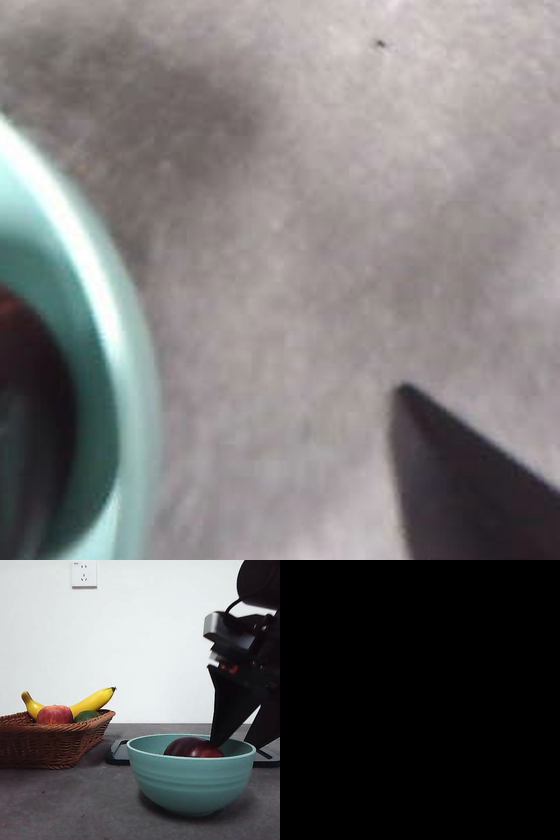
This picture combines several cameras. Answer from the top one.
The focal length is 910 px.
1. Depth to the surface at (289, 58), please.
a. 6.5 inches
b. 30.0 inches
c. 18.0 inches
d. 10.8 inches
a. 6.5 inches
2. Please tell me the depth of the surface at (325, 543) as seen from the camera.
a. 3.1 inches
b. 6.5 inches
b. 6.5 inches
3. How far does the surface at (401, 370) lie from the point of view of this shot?
a. 18.2 inches
b. 30.6 inches
c. 10.8 inches
d. 6.4 inches
d. 6.4 inches
